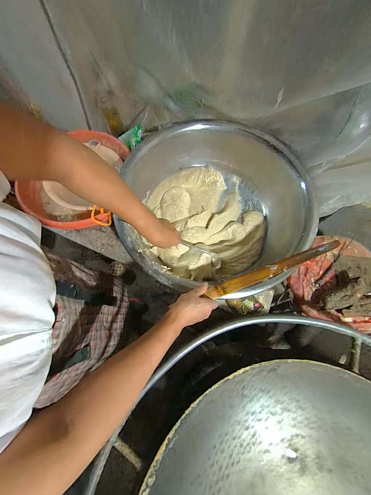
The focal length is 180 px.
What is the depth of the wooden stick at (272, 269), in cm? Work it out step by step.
Endpoints: (205, 296), (340, 243)
Real size ≈ 36.9 cm
Apparent size = √((340 − 205)² + (296 − 243)²) = 145 px
Depth = focal length × real size / apparent size = 180 × 36.9 / 145 = 45.8 cm
